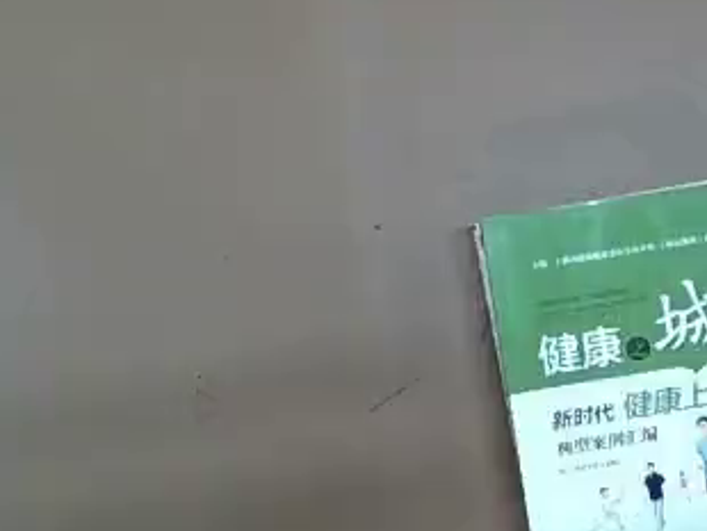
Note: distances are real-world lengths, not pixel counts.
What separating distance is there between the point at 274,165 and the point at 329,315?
0.108 metres

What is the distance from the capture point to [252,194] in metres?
0.612

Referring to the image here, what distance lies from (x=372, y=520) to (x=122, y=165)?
0.293 metres

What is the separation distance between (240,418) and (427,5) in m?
0.306

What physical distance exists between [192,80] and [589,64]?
267 millimetres

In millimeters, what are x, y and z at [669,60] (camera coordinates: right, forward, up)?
(214, 577, 140)

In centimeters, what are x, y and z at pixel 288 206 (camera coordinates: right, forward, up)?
(-4.1, 60.9, 4.0)

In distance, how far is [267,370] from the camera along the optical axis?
0.610 m

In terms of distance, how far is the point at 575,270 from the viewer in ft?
1.777

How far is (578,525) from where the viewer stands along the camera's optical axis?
0.545 metres

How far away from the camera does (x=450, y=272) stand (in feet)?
1.950

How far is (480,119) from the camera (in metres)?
0.593

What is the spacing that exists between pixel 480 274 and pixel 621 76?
0.166m

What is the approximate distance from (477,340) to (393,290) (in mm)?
66

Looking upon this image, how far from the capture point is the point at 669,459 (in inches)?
21.10

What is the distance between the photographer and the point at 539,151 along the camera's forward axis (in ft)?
1.928

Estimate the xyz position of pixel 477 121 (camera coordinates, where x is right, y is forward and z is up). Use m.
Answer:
(0.085, 0.594, 0.097)

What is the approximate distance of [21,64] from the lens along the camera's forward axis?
632 millimetres
